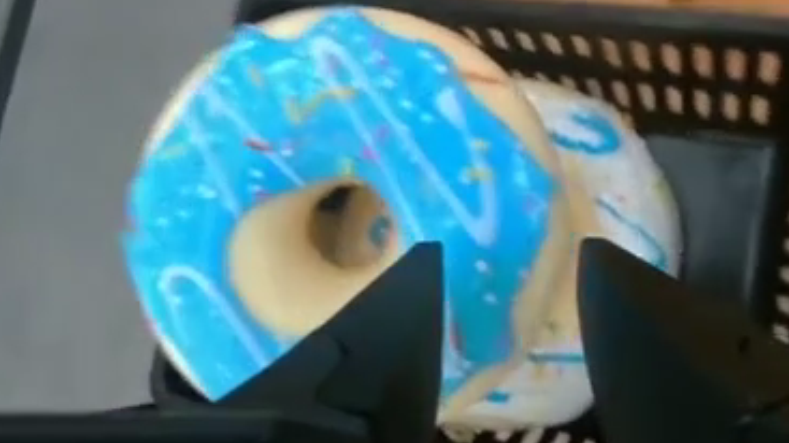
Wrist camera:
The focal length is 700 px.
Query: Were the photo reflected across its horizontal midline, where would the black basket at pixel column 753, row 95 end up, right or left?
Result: right
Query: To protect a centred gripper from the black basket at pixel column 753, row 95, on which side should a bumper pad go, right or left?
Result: right
